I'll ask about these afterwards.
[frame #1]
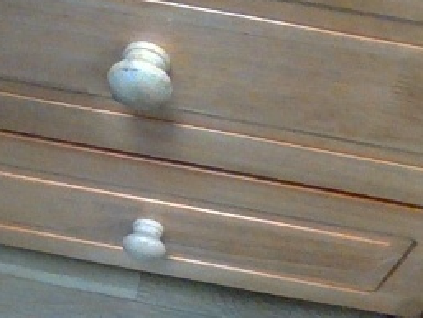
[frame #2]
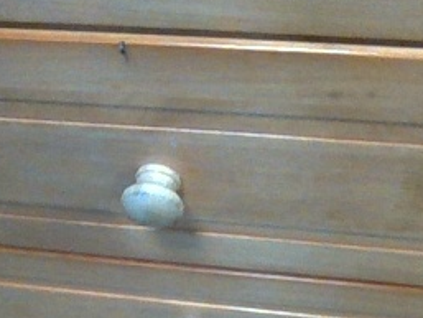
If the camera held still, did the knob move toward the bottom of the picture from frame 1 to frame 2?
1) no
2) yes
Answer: 2) yes
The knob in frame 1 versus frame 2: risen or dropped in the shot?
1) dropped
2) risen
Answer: 2) risen
